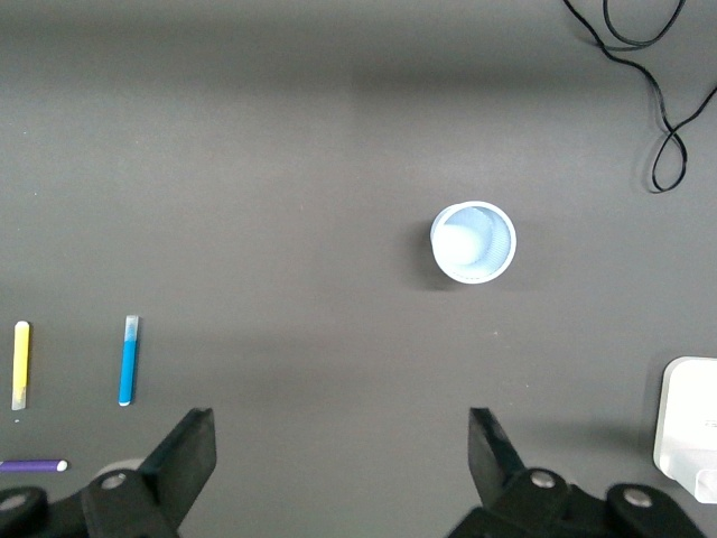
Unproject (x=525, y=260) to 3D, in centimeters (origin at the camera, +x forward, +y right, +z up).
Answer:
(56.9, 21.6, 1.3)

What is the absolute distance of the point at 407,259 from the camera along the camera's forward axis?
579mm

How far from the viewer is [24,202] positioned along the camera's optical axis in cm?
60.3

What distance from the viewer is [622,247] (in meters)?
0.56

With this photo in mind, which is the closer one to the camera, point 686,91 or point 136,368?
point 686,91

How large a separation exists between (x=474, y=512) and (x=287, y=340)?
0.54 m

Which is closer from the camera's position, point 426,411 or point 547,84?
point 547,84

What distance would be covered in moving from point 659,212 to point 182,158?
0.63 meters

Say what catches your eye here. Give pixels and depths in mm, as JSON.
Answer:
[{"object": "blue marker", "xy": [129, 360], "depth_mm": 616}, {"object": "pale blue cup", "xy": [474, 242], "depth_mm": 565}]

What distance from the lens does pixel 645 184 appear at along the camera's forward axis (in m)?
0.55

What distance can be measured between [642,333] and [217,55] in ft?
2.19

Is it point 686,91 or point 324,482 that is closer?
point 686,91

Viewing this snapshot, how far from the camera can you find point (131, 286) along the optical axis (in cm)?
60.9

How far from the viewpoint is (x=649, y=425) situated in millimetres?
587

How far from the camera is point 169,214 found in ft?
1.94

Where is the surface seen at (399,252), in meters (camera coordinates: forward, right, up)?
(0.578, 0.050, 0.024)

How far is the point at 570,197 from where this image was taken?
21.83 inches

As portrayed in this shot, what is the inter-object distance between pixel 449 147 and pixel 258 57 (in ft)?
0.90
